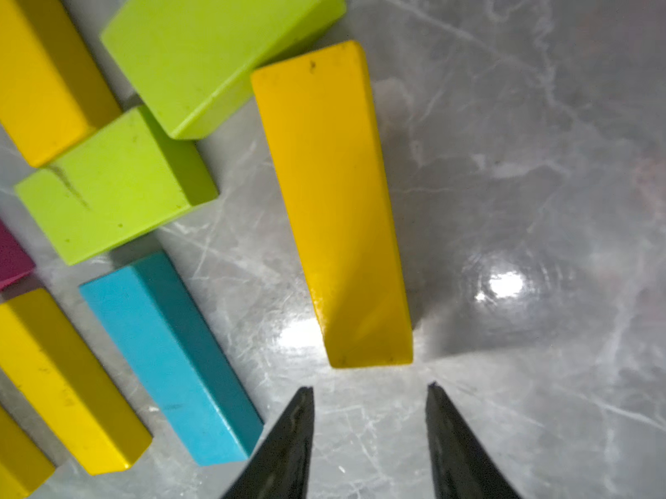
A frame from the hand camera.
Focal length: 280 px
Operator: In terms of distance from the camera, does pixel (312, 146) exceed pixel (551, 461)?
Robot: No.
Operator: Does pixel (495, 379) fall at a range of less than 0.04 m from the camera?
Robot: No.
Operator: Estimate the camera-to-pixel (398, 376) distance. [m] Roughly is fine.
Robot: 0.11 m.
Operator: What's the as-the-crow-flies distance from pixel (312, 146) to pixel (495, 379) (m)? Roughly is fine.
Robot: 0.10 m.
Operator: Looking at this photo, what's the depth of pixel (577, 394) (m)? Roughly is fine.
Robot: 0.10 m.
